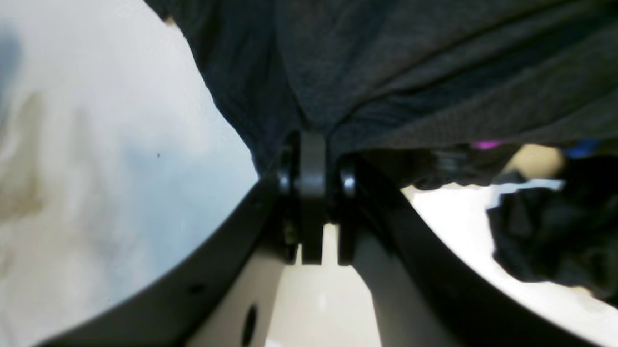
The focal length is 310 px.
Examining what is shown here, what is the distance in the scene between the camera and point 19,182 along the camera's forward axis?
26.1 centimetres

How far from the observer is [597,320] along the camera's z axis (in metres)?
0.154

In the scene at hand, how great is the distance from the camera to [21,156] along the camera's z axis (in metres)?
0.262

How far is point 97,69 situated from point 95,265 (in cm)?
15.2

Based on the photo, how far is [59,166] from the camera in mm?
251

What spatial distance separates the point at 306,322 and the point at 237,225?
0.473ft

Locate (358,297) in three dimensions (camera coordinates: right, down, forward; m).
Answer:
(0.031, 0.077, 0.186)

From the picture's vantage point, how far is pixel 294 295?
19.6cm

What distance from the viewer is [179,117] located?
0.227m

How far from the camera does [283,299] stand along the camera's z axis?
19.8 centimetres

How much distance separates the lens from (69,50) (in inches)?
10.07

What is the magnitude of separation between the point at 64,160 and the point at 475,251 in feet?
1.006

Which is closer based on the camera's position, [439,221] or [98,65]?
[439,221]

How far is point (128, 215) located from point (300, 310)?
0.478ft

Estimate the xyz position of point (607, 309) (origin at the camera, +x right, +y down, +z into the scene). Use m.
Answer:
(0.163, 0.074, 0.153)

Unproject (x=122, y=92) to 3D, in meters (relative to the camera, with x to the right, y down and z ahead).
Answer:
(-0.141, -0.062, 0.240)

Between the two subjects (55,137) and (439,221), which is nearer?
(439,221)

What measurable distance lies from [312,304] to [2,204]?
0.904ft

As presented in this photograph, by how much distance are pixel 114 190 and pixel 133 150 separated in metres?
0.033

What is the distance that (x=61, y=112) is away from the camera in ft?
0.834
